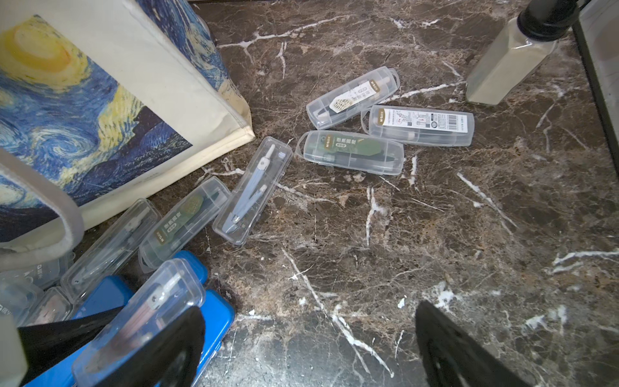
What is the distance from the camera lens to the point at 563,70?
0.978 ft

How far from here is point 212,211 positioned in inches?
11.08

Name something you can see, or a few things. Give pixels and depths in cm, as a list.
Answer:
- held case [144,312]: 19.0 cm

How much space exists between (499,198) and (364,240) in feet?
0.560

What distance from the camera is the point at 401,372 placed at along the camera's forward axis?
0.747 feet

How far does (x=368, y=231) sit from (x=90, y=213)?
1.179 feet

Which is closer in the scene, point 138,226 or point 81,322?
point 81,322

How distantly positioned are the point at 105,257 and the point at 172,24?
27.6 cm

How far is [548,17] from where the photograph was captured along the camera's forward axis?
0.201m

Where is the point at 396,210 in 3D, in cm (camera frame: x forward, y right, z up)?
(27.1, 11.0, -2.1)

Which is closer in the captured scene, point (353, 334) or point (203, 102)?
point (203, 102)

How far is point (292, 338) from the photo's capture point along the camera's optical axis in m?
0.246

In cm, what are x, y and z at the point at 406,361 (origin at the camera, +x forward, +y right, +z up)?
(23.0, 10.4, -16.7)

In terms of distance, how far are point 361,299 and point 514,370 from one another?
16.0 cm

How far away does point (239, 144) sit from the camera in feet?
1.006

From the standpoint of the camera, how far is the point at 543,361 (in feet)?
0.716

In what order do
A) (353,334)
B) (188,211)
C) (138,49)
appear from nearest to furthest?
(138,49), (353,334), (188,211)

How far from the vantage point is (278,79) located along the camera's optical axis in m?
0.343
